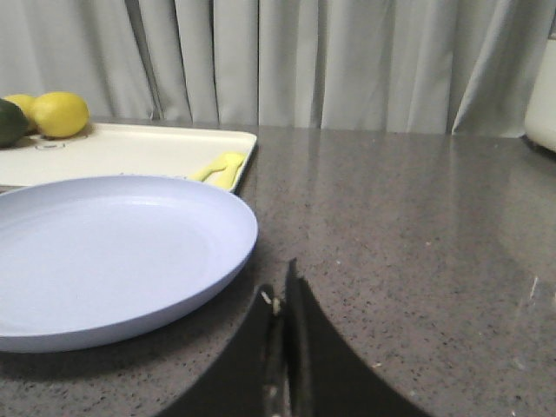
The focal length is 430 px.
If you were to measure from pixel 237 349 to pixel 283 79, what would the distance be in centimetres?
68.5

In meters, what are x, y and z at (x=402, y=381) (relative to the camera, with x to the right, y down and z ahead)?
(0.065, 0.094, 0.220)

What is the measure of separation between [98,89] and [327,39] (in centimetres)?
40.7

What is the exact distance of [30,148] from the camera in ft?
1.856

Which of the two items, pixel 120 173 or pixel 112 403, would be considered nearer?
pixel 112 403

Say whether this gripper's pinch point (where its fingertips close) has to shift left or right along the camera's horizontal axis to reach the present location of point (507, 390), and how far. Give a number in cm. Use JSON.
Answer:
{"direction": "right", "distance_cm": 11.4}

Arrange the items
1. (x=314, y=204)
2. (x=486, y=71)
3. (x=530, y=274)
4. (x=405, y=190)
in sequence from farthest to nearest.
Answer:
1. (x=486, y=71)
2. (x=405, y=190)
3. (x=314, y=204)
4. (x=530, y=274)

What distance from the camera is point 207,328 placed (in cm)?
25.2

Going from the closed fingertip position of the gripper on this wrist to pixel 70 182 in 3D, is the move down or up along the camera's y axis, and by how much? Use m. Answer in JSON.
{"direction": "up", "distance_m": 0.046}

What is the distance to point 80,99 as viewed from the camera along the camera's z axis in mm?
622

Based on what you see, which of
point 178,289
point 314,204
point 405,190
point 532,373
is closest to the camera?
point 532,373

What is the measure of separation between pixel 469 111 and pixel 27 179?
657 mm

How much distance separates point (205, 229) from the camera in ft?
1.157

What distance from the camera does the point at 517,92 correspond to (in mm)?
705

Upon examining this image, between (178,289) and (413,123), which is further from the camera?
(413,123)

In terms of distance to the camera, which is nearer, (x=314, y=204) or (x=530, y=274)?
(x=530, y=274)

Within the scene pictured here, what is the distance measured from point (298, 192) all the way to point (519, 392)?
0.285 m

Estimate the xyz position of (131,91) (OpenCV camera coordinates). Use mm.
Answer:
(-254, -188, 759)

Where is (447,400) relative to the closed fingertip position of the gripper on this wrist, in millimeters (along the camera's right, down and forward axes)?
(81, 66, 93)

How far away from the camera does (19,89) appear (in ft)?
2.554

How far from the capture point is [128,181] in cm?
39.6

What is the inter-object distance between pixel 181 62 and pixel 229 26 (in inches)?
4.18

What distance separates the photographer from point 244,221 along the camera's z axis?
1.082ft

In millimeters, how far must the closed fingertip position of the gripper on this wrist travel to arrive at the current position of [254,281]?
186

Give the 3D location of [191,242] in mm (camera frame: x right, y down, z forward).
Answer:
(-66, 35, 338)

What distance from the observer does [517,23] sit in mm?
654

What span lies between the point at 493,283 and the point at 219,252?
198 mm
